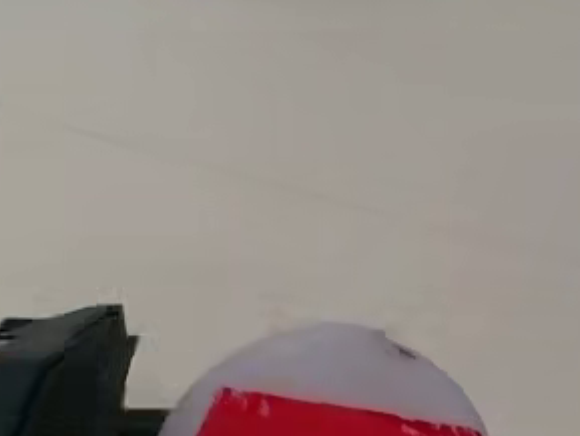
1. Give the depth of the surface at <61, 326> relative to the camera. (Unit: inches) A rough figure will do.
Its depth is about 3 in.
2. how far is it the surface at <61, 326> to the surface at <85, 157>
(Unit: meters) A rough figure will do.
They're about 0.35 m apart.
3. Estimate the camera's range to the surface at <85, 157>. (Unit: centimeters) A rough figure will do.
Estimated at 42 cm.
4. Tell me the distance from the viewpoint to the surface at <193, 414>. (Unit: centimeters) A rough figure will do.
I'd say 9 cm.
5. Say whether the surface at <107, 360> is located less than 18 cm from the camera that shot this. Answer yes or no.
yes
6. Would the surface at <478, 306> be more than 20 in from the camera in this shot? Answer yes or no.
no
